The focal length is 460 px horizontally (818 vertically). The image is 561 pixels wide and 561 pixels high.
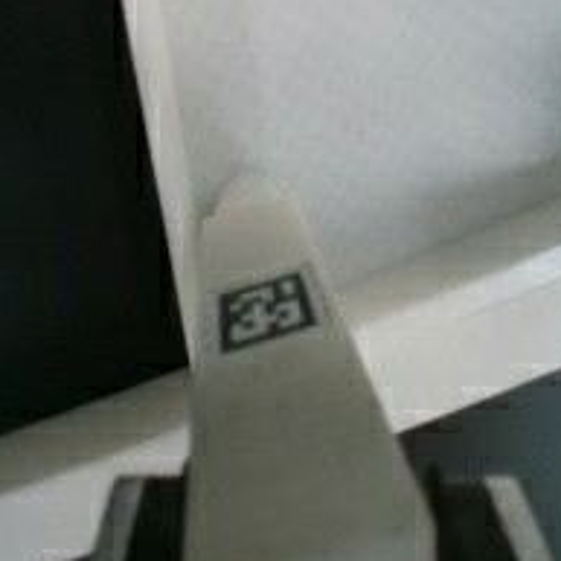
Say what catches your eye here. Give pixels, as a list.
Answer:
- held leg [277,382]

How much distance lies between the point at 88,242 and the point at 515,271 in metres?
0.161

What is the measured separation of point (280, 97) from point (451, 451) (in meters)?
0.119

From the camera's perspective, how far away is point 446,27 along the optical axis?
173 mm

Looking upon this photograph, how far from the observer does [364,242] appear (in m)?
0.185

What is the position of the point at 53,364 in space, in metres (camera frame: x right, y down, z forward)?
(-0.093, 0.019, 0.190)

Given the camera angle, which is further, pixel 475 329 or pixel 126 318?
pixel 126 318

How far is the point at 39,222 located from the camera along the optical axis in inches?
7.03

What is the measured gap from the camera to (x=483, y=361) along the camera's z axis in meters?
0.170

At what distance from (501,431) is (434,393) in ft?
0.197

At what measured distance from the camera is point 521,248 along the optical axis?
0.170 meters

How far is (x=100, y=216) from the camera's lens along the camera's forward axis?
0.180m

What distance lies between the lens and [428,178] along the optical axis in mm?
183

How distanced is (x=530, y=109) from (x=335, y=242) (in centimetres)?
8.2

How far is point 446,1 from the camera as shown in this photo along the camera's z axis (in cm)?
17.1

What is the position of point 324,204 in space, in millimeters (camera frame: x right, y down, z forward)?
(17, -17, 182)
